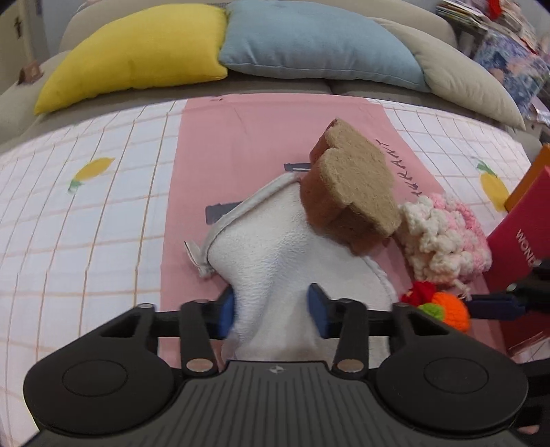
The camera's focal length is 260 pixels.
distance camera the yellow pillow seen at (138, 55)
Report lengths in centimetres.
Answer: Estimated at 31.2 cm.
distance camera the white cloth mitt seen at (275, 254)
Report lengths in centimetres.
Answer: Estimated at 14.2 cm.
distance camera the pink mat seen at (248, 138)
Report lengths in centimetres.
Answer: Estimated at 27.7 cm.
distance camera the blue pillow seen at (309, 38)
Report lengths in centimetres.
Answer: Estimated at 35.2 cm.
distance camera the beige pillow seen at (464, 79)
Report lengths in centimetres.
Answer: Estimated at 38.5 cm.
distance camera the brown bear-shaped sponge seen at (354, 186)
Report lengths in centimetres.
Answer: Estimated at 16.3 cm.
